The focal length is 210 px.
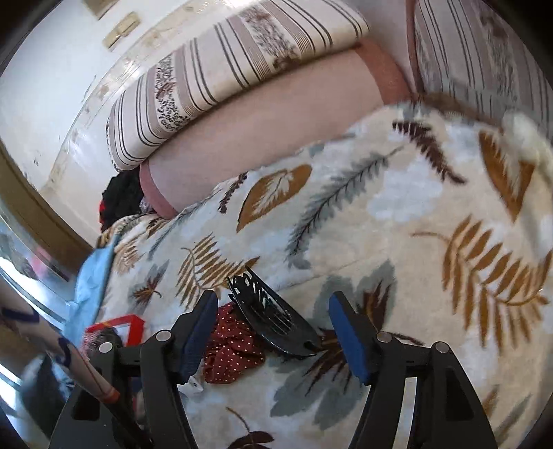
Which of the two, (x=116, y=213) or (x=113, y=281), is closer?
(x=113, y=281)

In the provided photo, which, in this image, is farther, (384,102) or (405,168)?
(384,102)

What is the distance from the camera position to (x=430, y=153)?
0.760ft

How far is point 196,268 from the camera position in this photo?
33.6 cm

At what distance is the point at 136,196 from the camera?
64.0 cm

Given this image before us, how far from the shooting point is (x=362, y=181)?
274 mm

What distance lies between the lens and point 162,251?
1.441ft

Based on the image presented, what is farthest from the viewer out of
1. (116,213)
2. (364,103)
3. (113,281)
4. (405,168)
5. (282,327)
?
(116,213)

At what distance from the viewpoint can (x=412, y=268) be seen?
0.171 meters

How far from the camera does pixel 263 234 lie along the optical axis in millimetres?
305

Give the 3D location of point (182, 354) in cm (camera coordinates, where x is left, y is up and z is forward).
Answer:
(3.4, -4.4, 6.6)

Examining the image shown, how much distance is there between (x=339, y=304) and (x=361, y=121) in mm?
439

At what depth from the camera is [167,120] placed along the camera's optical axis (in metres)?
0.382

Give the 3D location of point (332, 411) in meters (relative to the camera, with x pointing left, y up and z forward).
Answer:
(-0.050, -0.145, 0.129)

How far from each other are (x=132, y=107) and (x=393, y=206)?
2.129ft

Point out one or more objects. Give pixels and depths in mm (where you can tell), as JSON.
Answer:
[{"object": "red scrunchie", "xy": [232, 349], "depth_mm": 187}, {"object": "black hair comb clip", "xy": [273, 314], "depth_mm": 191}, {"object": "light blue cloth", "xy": [90, 287]}]

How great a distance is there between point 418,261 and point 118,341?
45.8 centimetres

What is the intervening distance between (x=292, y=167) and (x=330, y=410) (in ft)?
1.261
